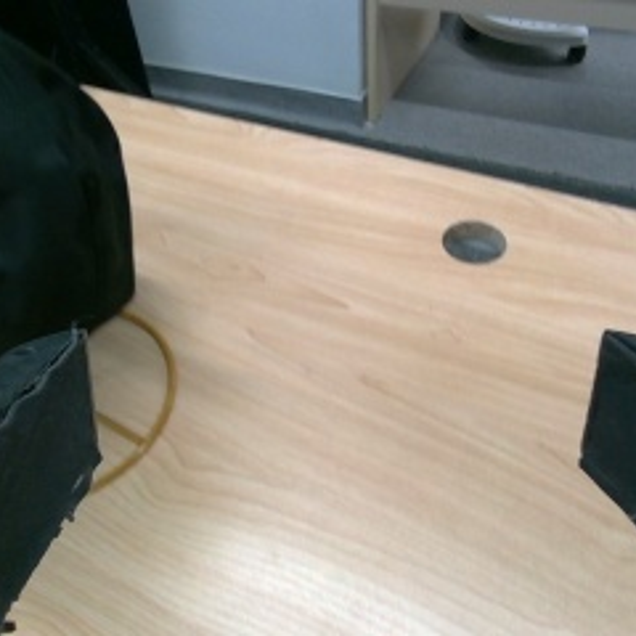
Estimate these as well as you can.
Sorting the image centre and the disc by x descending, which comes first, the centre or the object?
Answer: the object
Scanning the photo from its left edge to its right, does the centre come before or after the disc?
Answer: before
